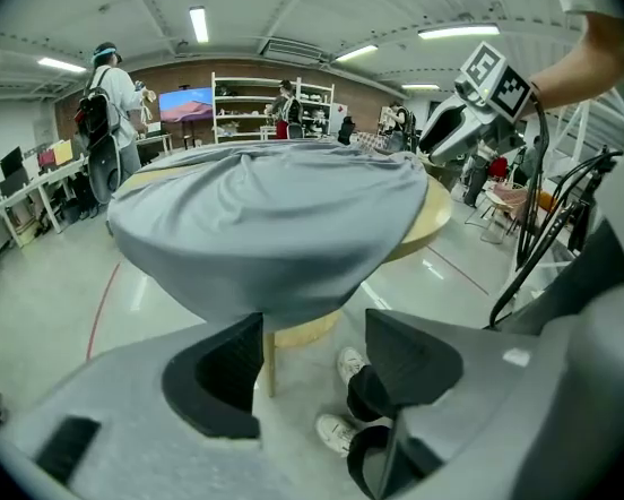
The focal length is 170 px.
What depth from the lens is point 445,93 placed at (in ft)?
11.324

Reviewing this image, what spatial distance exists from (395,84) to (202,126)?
250.20 inches

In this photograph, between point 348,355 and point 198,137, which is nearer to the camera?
point 348,355

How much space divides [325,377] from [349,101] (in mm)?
6466

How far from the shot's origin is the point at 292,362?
0.718 meters

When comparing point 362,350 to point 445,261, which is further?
point 445,261

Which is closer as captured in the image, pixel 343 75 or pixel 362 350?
pixel 362 350

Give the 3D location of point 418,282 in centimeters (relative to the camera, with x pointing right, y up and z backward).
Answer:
(73.7, -23.8, -107.3)

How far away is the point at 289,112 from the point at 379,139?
167.0 cm

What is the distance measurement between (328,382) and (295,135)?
10.222 feet

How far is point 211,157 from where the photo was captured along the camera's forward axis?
0.232 metres

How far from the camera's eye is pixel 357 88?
13.058ft

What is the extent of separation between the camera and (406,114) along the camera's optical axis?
2.196 m

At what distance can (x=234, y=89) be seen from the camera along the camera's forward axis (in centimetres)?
286.8

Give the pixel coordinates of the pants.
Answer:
[273, 226]

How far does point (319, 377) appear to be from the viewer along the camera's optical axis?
0.675m

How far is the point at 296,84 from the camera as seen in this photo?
119.96 inches

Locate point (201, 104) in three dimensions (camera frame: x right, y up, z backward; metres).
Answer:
(-2.563, 3.257, -2.646)
